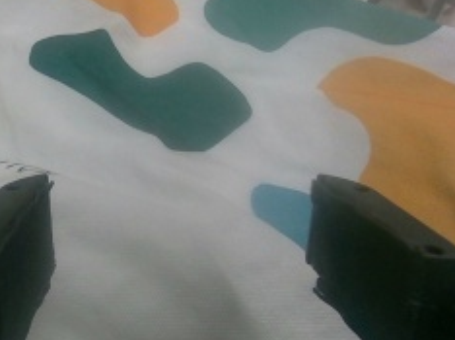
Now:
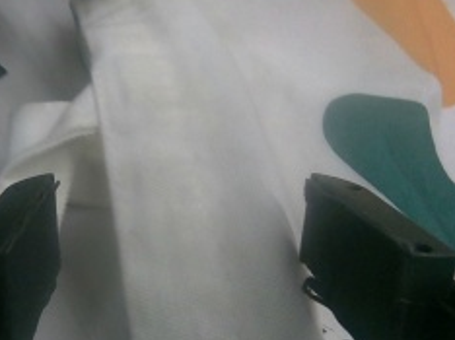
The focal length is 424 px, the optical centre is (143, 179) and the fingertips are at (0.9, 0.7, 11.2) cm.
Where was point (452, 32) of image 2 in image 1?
out of view
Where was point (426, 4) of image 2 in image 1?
out of view
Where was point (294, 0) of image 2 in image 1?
out of view
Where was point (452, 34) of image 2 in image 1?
out of view
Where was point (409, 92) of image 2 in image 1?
[97, 25]
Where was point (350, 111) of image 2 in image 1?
[50, 45]
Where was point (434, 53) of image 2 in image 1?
[134, 5]
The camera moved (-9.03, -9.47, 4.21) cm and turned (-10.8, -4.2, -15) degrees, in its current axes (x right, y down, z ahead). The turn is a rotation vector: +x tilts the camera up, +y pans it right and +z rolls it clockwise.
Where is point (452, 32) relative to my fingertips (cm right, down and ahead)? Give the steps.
Match in image 1: out of view, so can't triangulate
Depth ≈ 21.3 cm
Right of the camera ≈ 15.7 cm
Down from the camera ≈ -7.5 cm
From the fingertips = (right, down, depth) - fingertips = (15.7, -7.5, 21.3) - (0.9, 0.7, 11.2) = (14.8, -8.2, 10.1) cm
Would the fingertips close on that exact spot? no
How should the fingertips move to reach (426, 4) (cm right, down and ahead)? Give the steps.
Match in image 1: out of view, so can't triangulate
Depth ≈ 21.1 cm
Right of the camera ≈ 14.3 cm
Down from the camera ≈ -8.8 cm
From the fingertips = (right, down, depth) - fingertips = (14.3, -8.8, 21.1) - (0.9, 0.7, 11.2) = (13.4, -9.5, 9.9) cm
Would the fingertips close on that exact spot? no
